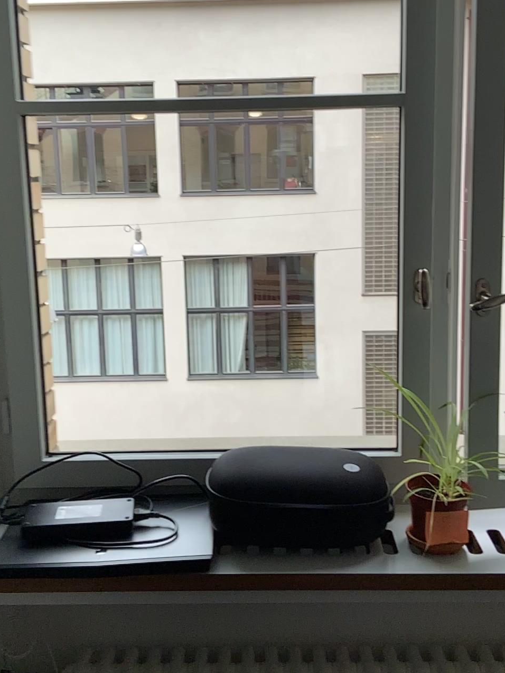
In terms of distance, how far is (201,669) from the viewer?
64.1 inches

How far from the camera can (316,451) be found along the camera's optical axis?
5.17 feet

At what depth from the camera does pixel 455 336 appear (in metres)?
1.59

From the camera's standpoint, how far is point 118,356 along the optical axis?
13.6 feet

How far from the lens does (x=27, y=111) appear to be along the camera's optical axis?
1619 millimetres

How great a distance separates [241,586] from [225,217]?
222 centimetres

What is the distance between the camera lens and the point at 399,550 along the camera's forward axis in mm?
1522

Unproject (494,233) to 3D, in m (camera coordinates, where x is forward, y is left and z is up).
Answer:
(1.48, -0.43, 0.18)

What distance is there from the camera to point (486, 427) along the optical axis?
1.56 m

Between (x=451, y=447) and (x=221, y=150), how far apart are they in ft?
7.94

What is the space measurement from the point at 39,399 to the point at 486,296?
0.90m

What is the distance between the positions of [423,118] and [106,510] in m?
0.94

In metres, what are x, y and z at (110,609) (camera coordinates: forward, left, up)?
(1.68, 0.28, -0.54)

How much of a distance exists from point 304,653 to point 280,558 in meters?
0.30

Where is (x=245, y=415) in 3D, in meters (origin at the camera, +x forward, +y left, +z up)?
(3.83, 0.03, -0.36)

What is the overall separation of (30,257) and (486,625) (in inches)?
45.2

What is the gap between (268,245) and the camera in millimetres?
3503

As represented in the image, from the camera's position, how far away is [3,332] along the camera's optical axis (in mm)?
1664

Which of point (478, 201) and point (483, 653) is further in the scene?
point (483, 653)
